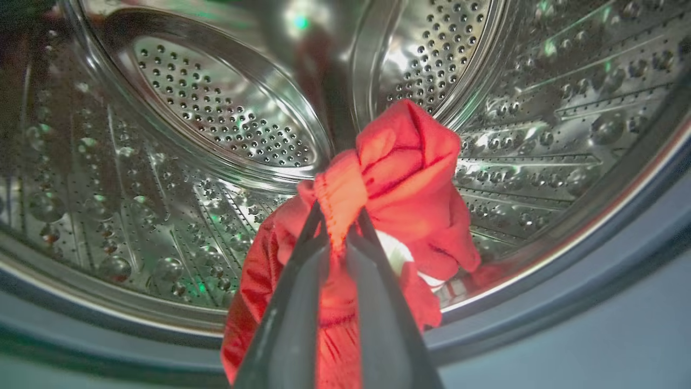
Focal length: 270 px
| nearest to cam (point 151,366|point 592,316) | point 592,316 |
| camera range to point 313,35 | 337mm |
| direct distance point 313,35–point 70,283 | 335mm |
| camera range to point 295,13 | 319mm |
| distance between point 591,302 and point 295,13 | 380mm |
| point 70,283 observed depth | 138mm |
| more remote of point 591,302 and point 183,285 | point 183,285 |
